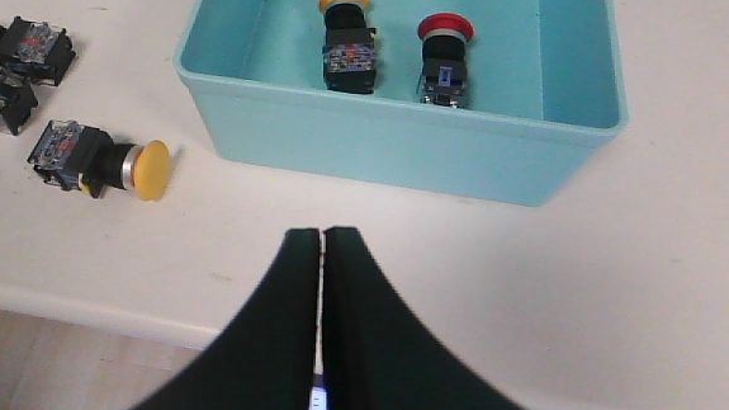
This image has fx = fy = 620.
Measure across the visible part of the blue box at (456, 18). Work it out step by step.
Real size ≈ 23.8 cm
Opposite edges: (192, 18), (611, 18)
Size in pixels = 611 − 192 = 419 px
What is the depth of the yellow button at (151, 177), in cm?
39.2
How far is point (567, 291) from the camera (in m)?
0.374
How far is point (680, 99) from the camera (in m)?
0.450
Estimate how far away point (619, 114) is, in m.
0.316
